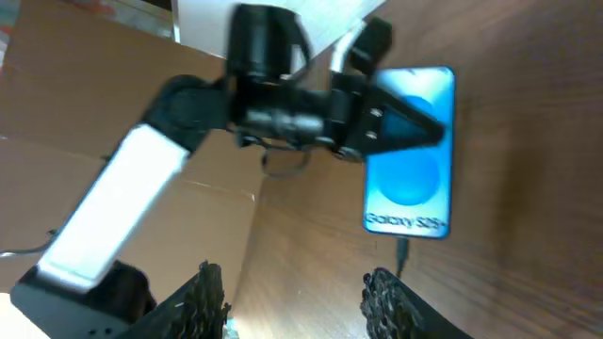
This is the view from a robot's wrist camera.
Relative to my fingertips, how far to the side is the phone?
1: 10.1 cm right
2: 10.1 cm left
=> 1: 10.1 cm right
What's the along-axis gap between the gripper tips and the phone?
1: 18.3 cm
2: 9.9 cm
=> 1: 18.3 cm
